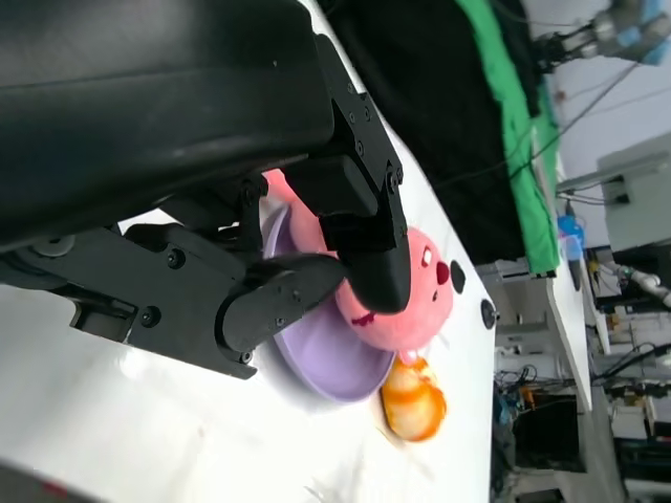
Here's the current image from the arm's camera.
What's the camera depth reading for pixel [545, 420]? Round it. Answer: Approximately 2.17 m.
What's the front-to-back distance from the plate located at [326, 371] to pixel [637, 323], relative to the camera? Round it. Answer: Approximately 3.47 m.
The plate located at [326, 371] to the doll located at [425, 288], how far? Round it. Answer: Approximately 0.12 m.
Distance of pixel [264, 349] relative to pixel [637, 323]? Round it. Answer: Approximately 4.56 m.
how far away is the doll located at [425, 288] from the camera in this shot
Round it. Answer: Approximately 0.35 m.
Could you check if pixel [51, 349] is closer to the camera than 0.1 m? (yes/no) Answer: No.
Judge whether pixel [437, 469] lies more than 0.2 m away from the camera. (yes/no) Answer: Yes.
Work out how far pixel [264, 349] is from the camera's viewpoint. Round it. Answer: Approximately 0.33 m.
